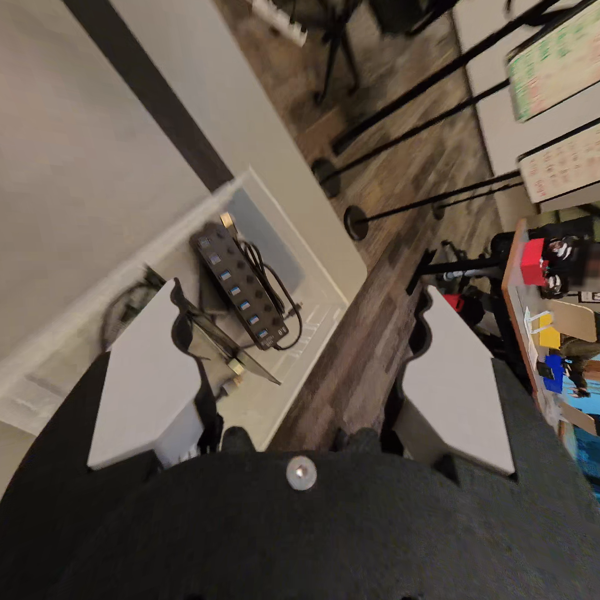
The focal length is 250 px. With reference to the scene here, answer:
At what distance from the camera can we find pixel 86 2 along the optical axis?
262 mm

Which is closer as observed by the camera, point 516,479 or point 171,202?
point 516,479

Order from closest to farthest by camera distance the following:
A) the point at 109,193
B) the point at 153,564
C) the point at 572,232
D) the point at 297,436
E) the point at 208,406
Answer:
the point at 153,564, the point at 208,406, the point at 109,193, the point at 297,436, the point at 572,232

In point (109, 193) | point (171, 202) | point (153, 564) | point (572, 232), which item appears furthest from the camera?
point (572, 232)

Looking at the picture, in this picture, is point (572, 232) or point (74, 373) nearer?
point (74, 373)

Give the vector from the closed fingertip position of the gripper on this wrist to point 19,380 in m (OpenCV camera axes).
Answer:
(-0.249, 0.086, 0.071)

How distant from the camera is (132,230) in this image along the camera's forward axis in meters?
0.285

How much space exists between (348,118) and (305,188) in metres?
1.722

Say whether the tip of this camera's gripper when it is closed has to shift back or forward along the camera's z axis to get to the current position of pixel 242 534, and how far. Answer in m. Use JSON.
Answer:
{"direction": "back", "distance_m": 0.111}

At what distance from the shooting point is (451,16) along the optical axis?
2900 millimetres

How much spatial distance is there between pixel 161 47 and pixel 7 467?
471mm

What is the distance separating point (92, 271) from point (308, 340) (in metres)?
0.258

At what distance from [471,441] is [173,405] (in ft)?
0.243

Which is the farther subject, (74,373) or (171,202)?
(171,202)

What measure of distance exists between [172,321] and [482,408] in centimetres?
10.2

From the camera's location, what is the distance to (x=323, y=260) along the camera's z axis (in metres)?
0.472

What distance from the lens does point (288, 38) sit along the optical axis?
143.2 centimetres

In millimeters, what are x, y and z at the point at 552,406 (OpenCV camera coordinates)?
(2455, 1037, 2446)

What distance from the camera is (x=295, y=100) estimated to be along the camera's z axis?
57.41 inches

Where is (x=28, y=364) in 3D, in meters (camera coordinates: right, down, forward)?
(-0.250, 0.059, 0.232)

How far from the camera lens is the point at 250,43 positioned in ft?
4.188

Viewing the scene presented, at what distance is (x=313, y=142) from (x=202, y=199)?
4.864 feet

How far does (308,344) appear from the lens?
343 millimetres

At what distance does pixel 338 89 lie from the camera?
5.574ft

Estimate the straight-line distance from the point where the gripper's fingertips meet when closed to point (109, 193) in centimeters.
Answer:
26.0

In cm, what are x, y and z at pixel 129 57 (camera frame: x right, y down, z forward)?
(-19.3, -27.5, 28.6)

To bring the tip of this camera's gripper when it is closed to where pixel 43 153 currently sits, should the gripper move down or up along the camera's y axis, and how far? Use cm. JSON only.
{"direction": "up", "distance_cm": 12.5}
